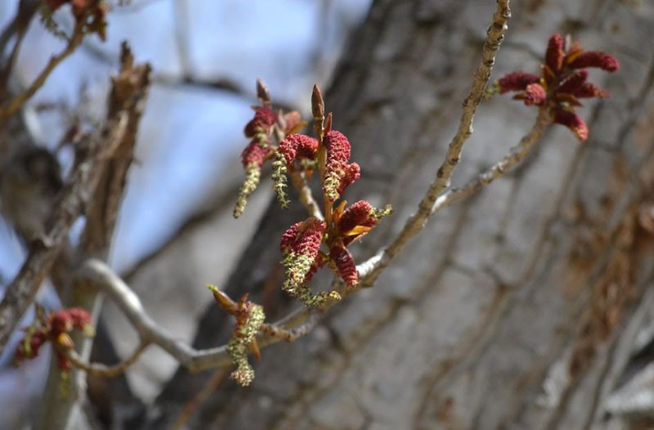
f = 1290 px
Distance of the small stem at (105, 368) from the lens in inches? Round it. Answer: 24in
